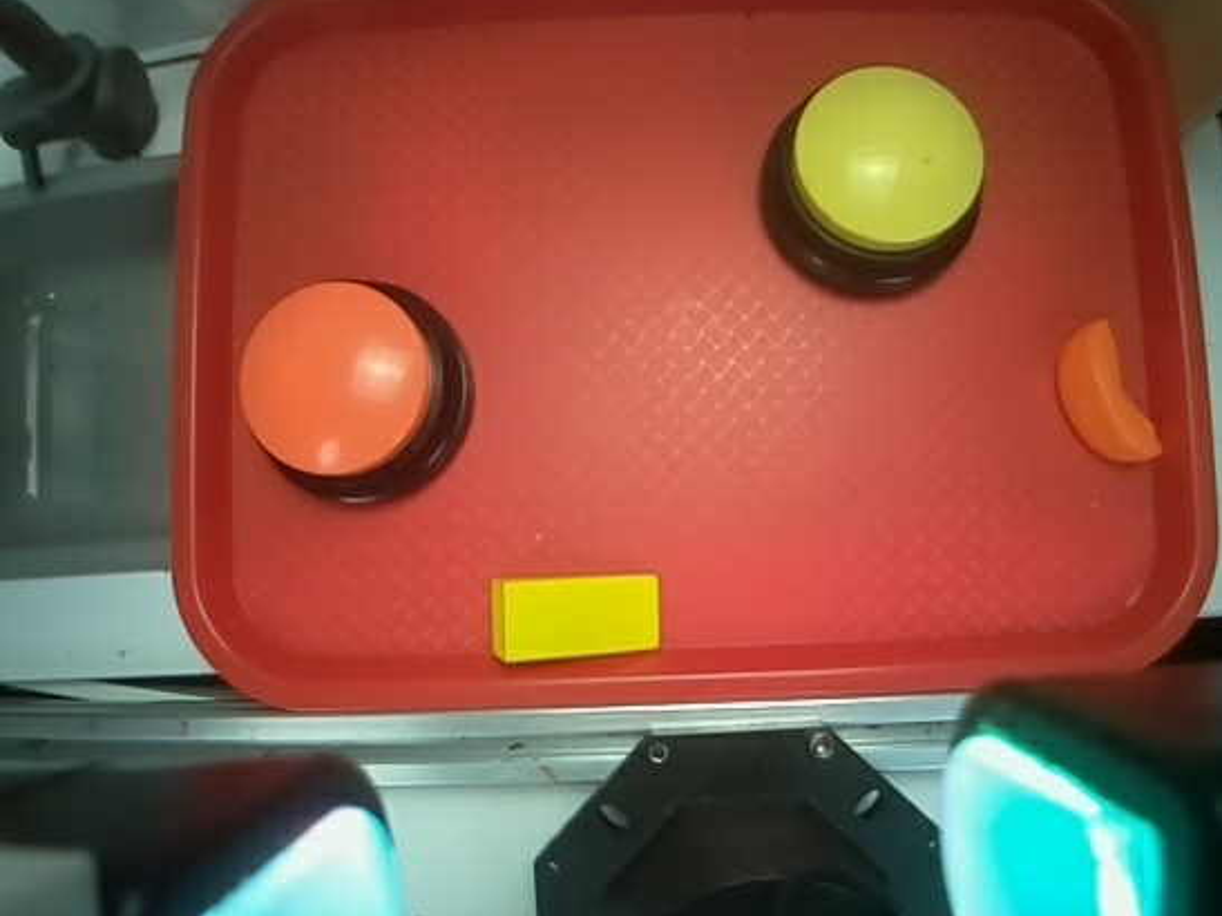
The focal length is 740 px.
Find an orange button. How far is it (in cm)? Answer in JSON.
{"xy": [342, 380], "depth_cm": 25.3}
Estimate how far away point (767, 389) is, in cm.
29.0
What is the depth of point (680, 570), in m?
0.287
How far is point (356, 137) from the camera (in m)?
0.292
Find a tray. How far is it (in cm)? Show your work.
Location: (671, 436)
Edges: (175, 350), (1200, 350)
Size in the image = 1200 - 175 = 1025 px
Actual size: about 40.2 cm
Depth = focal length * actual size / size in the image = 740 * 40.2 / 1025 = 29.0 cm
